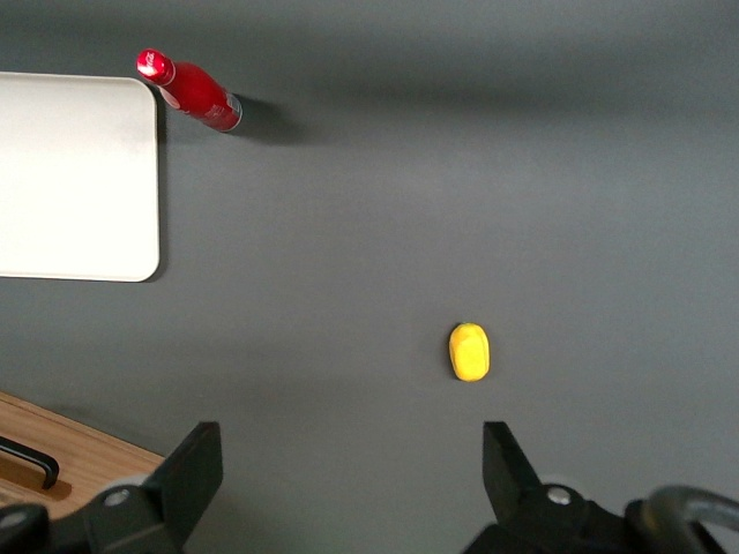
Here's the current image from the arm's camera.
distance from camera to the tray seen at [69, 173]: 591 mm.
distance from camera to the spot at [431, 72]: 575 mm.
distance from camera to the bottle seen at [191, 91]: 453 mm.
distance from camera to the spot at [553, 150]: 590 mm.
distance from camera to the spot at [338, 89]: 578 mm.
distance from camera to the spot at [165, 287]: 611 mm.
